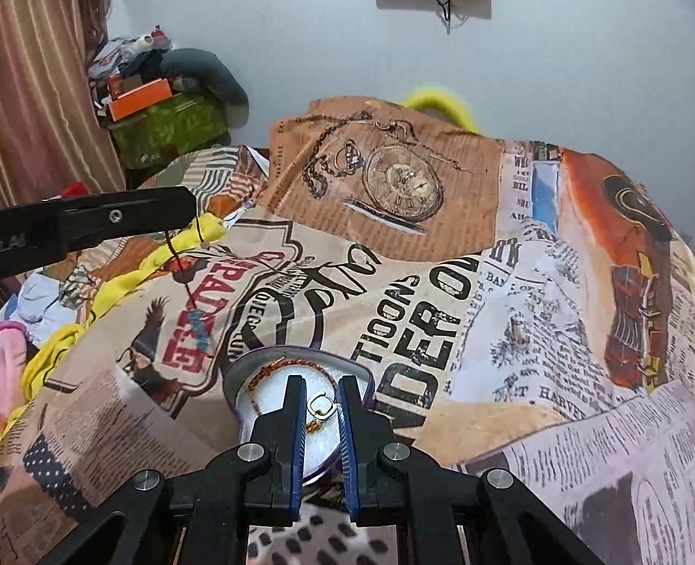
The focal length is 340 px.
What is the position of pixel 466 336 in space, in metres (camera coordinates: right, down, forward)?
(0.097, 0.042, 0.257)

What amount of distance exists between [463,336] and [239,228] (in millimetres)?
348

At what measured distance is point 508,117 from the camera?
1.044m

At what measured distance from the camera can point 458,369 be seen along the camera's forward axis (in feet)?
0.770

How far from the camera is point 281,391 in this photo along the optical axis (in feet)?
0.706

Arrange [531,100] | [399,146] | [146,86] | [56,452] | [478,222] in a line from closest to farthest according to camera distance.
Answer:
[56,452] → [478,222] → [399,146] → [531,100] → [146,86]

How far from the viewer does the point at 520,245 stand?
33.3 cm

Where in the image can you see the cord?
(182,271)

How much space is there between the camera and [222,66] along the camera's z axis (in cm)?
121.6

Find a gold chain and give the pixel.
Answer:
(282, 363)

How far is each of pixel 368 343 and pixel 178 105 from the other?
1.492 meters

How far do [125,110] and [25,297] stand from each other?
0.944m

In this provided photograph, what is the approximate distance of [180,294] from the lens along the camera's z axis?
11.53 inches

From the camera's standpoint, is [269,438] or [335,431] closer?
[269,438]

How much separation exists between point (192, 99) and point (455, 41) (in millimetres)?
1152

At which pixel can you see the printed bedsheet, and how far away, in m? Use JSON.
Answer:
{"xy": [517, 337], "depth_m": 0.241}

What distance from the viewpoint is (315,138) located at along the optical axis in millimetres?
488

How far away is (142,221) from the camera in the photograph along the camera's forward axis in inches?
4.09

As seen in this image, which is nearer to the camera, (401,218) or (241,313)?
(241,313)

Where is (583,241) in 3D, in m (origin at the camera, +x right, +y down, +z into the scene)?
(0.354, -0.067, 0.409)
